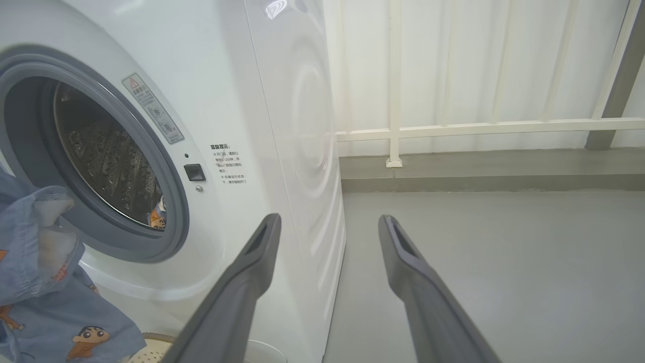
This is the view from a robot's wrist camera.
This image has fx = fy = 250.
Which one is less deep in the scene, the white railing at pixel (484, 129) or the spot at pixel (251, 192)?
The spot at pixel (251, 192)
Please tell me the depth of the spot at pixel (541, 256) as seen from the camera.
Around 26.6 inches
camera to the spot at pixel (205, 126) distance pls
Around 9.7 inches
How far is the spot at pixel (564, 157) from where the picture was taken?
Around 40.4 inches
